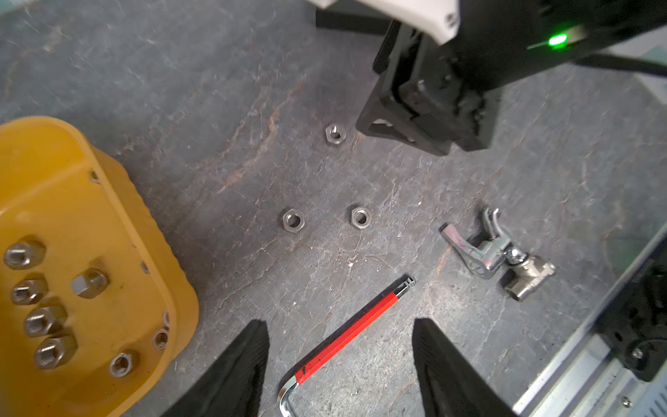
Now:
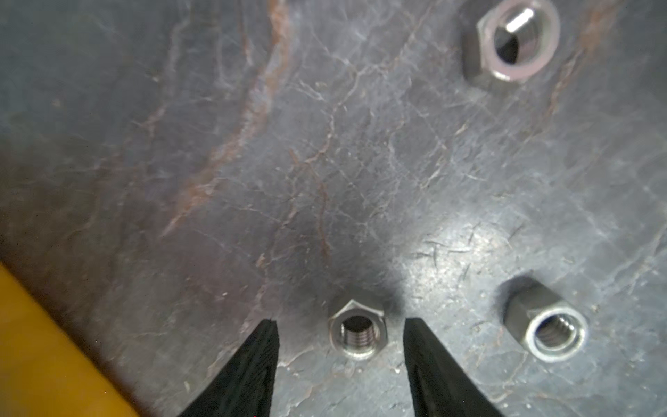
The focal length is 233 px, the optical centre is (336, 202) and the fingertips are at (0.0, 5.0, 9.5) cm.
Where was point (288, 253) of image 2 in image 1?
[268, 198]
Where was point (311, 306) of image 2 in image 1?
[276, 220]
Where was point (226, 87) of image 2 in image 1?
[252, 144]
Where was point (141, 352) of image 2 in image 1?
[194, 247]
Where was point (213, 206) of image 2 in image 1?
[241, 181]
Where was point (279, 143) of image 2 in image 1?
[268, 160]
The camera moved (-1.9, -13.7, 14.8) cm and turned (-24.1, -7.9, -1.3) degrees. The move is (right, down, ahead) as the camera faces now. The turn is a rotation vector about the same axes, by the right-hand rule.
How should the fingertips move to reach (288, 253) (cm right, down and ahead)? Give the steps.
Match in image 1: (268, 198)
Lens distortion: small
Without the rotation = (268, 198) rotated by (24.1, 7.9, 1.3) degrees = (298, 93)
Shift in y = 93 - 253 = -160 px
Pixels from centre = 93 - 202 = -109 px
Depth = (focal length * move down - pixels from centre * move ahead) / shift = (233 * (-13.7) - (-109) * 14.8) / (-160) = (-3192.1 - (-1613.2)) / (-160) = -1578.9 / (-160) = 9.9 cm
Right of the camera ≈ -2.0 cm
Down from the camera ≈ 2.0 cm
From the fingertips = (right, down, depth) - fingertips = (-2.0, 2.0, 9.9) - (0.0, 5.0, 9.5) = (-2.0, -3.0, 0.4) cm
Between the fingers? no
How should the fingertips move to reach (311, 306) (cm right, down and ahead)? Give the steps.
Match in image 1: (276, 220)
Lens distortion: small
Without the rotation = (276, 220) rotated by (24.1, 7.9, 1.3) degrees = (308, 118)
Shift in y = 118 - 306 = -188 px
Pixels from centre = 118 - 202 = -84 px
Depth = (focal length * move down - pixels from centre * move ahead) / shift = (233 * (-13.7) - (-84) * 14.8) / (-188) = (-3192.1 - (-1243.2)) / (-188) = -1948.9 / (-188) = 10.4 cm
Right of the camera ≈ -1.1 cm
Down from the camera ≈ 4.4 cm
From the fingertips = (right, down, depth) - fingertips = (-1.1, 4.4, 10.4) - (0.0, 5.0, 9.5) = (-1.1, -0.6, 0.9) cm
Between the fingers? maybe
